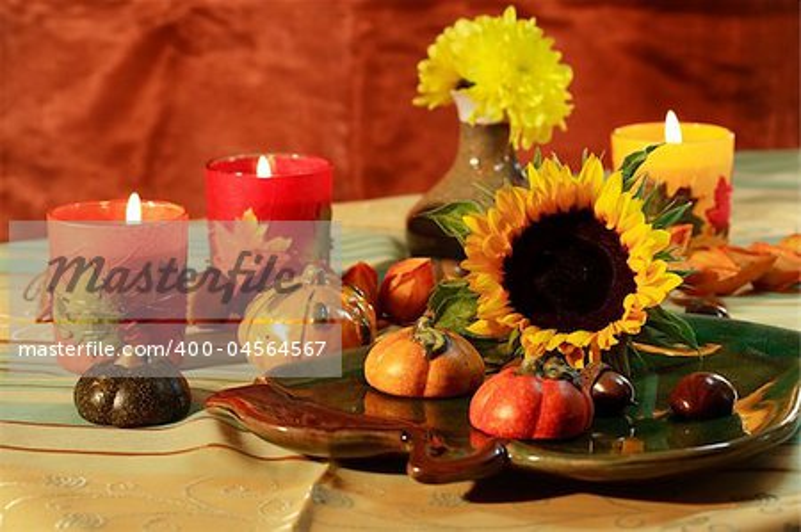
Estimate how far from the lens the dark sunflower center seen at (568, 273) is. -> Approximately 101.4 centimeters.
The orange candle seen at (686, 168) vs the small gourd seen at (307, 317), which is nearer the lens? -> The small gourd is in front.
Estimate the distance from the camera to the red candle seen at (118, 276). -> Looks like 108.1 centimeters.
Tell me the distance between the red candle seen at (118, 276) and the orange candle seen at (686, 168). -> Close to 38.0 centimeters.
